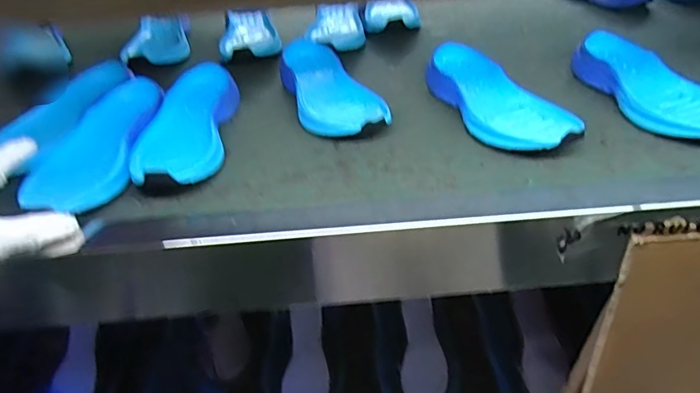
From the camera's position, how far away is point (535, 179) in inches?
19.49

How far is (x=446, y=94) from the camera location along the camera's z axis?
2.038 feet

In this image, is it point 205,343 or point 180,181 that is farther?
point 205,343

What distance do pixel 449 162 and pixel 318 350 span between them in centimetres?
46.6

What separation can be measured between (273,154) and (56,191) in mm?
213

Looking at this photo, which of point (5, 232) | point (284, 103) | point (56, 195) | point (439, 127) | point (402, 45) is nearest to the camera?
point (5, 232)

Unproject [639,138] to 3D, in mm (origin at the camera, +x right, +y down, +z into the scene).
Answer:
(317, -64, 555)

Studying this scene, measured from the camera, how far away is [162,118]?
59.7cm

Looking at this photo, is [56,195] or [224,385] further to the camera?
[224,385]

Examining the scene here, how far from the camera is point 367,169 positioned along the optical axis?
524mm

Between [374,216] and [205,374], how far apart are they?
0.548 metres

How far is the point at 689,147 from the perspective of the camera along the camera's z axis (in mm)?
531

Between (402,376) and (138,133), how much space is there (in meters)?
0.553

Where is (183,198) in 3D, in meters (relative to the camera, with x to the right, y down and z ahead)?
(-0.167, 0.002, 0.509)

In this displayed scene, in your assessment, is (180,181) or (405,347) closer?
(180,181)

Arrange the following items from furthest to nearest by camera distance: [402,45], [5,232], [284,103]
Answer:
[402,45], [284,103], [5,232]

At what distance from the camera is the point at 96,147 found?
0.546 meters

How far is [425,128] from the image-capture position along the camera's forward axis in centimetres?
59.5

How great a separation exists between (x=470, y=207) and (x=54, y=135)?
450mm

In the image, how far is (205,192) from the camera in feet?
1.683

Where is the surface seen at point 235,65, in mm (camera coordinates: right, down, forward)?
(-165, -190, 734)

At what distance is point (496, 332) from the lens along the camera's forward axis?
88.2 cm

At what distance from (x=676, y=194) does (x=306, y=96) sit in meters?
0.405
